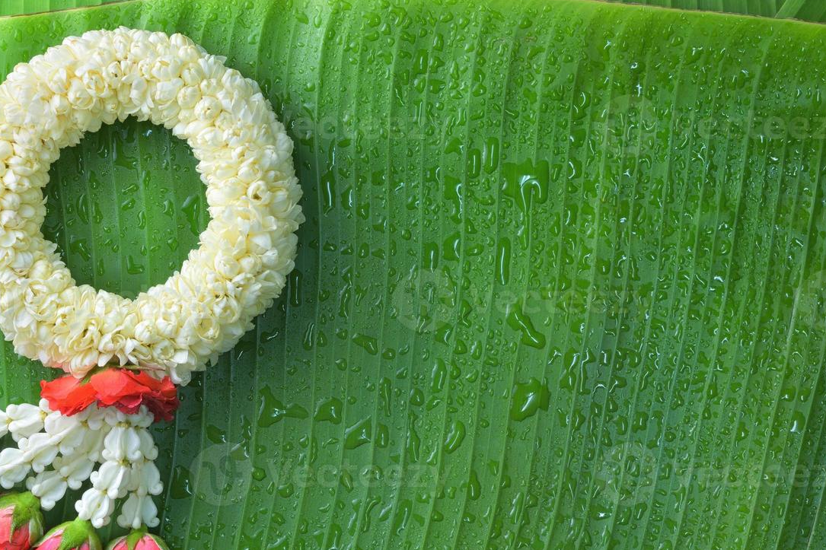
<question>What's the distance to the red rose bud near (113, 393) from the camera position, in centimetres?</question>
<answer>42.0 centimetres</answer>
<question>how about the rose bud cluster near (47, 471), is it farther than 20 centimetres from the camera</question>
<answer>Yes</answer>
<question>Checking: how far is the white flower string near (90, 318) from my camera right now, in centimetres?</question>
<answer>43.1 centimetres</answer>
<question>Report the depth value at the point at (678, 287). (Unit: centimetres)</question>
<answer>44.5 centimetres</answer>
